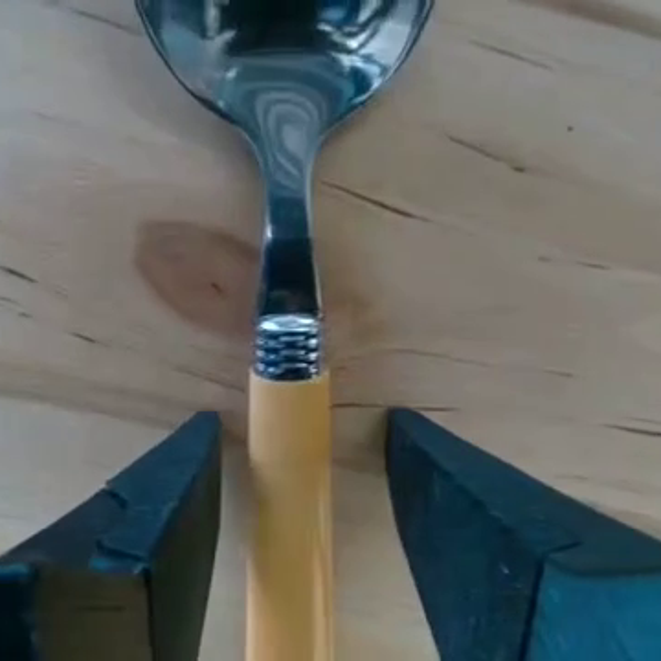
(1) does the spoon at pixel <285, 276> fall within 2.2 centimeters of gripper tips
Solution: no
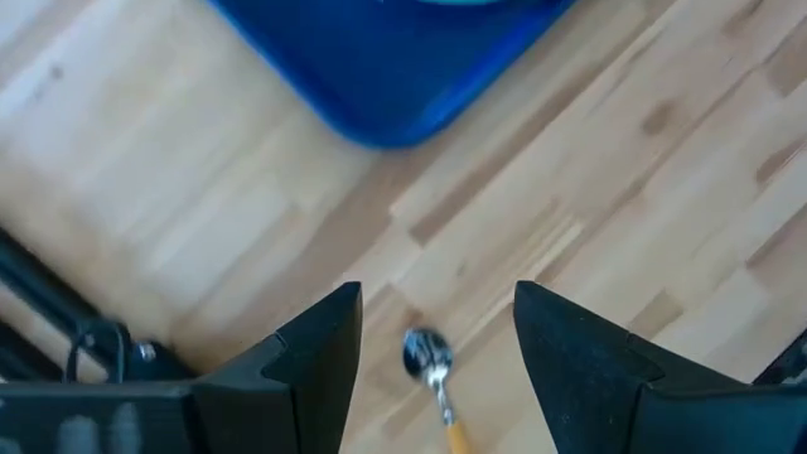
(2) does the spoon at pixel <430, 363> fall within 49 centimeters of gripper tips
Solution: yes
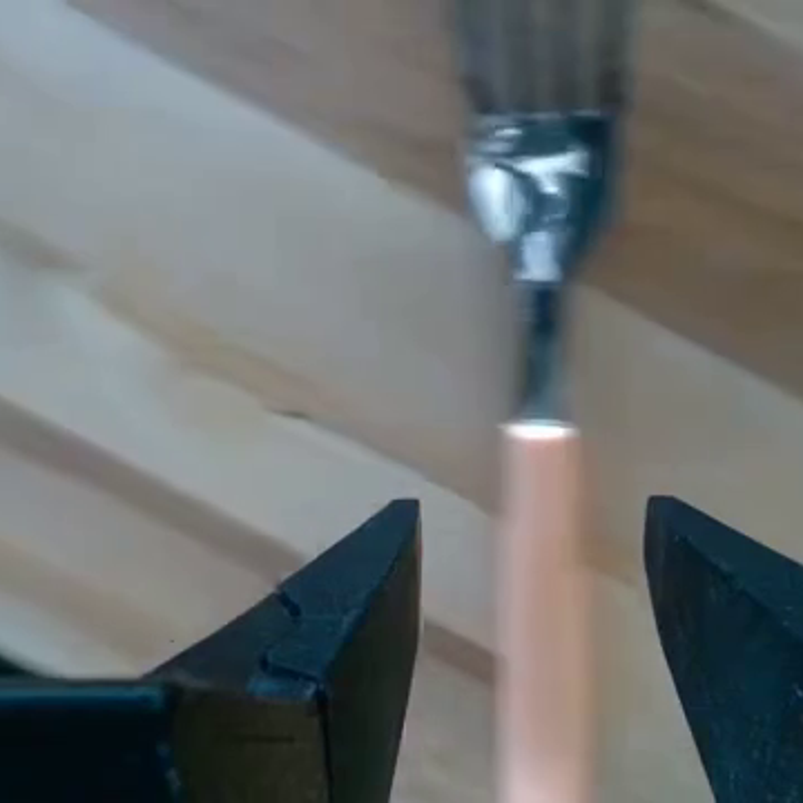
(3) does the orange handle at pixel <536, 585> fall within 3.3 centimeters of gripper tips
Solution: no
